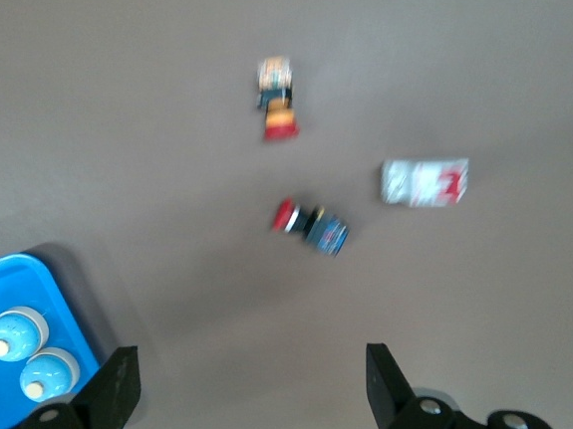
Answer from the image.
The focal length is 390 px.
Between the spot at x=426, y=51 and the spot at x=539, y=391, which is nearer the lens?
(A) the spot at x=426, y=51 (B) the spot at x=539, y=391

A

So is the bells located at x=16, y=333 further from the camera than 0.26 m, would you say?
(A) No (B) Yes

B

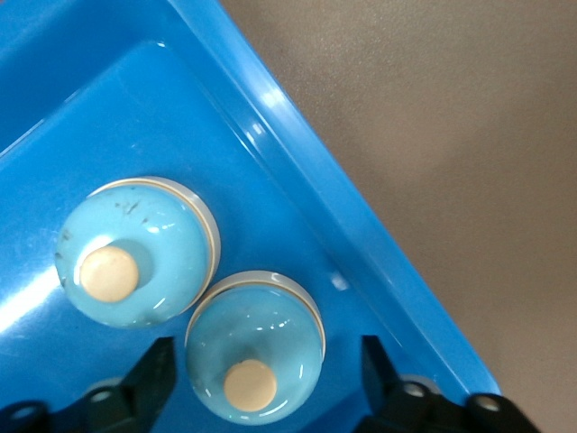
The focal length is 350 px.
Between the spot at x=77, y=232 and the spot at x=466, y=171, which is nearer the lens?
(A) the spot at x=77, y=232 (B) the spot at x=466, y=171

A

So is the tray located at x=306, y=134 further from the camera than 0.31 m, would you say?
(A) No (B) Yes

A

